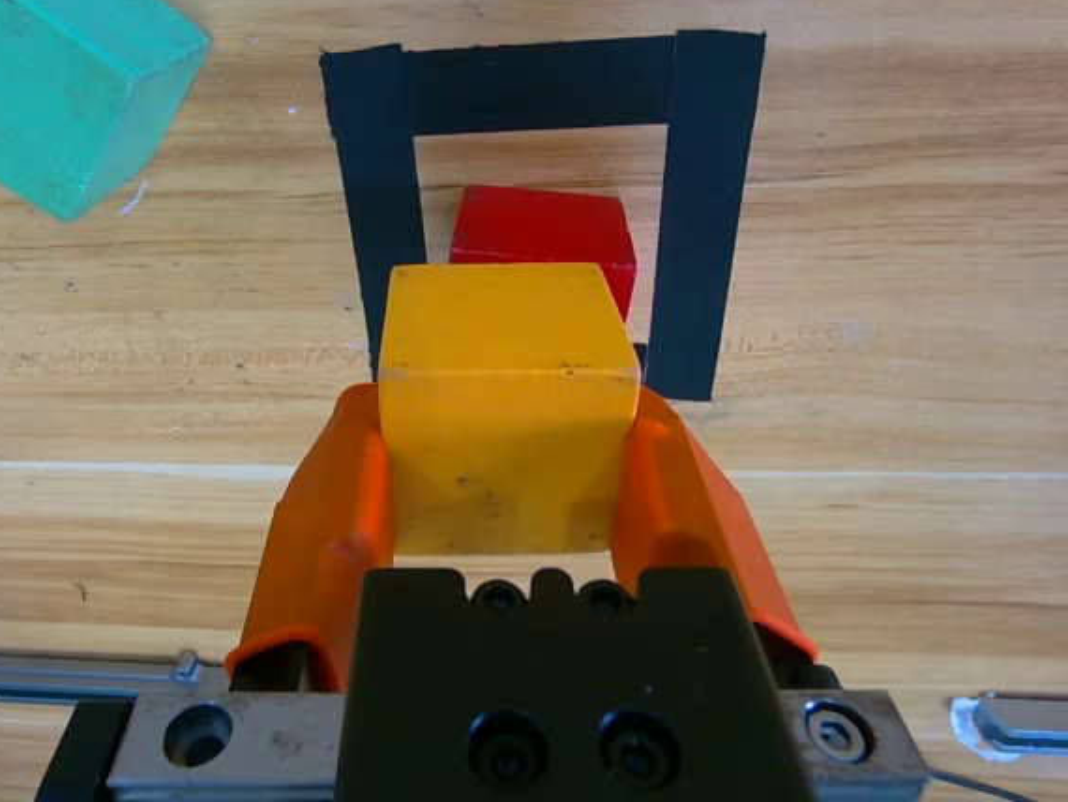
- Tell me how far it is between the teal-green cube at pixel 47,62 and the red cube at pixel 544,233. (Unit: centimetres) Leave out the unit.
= 10.6
